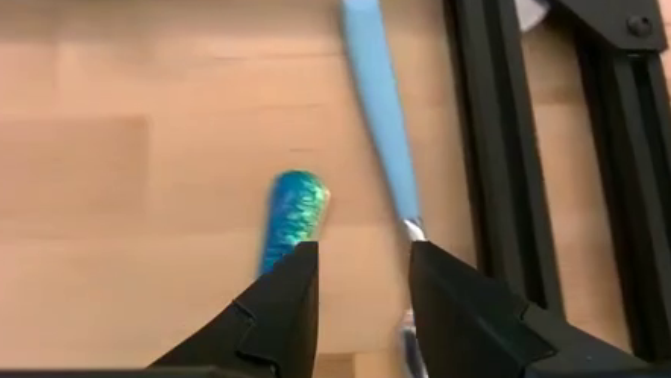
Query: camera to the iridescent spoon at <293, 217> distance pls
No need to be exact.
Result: 18 cm
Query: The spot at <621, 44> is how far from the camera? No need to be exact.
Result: 19 cm
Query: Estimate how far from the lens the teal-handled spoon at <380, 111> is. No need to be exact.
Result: 19 cm
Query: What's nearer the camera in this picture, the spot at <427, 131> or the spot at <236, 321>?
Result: the spot at <236, 321>
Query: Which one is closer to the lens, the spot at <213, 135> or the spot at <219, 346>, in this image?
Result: the spot at <219, 346>
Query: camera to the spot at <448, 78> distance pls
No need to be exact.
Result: 20 cm
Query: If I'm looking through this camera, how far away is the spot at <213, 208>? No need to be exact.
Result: 18 cm
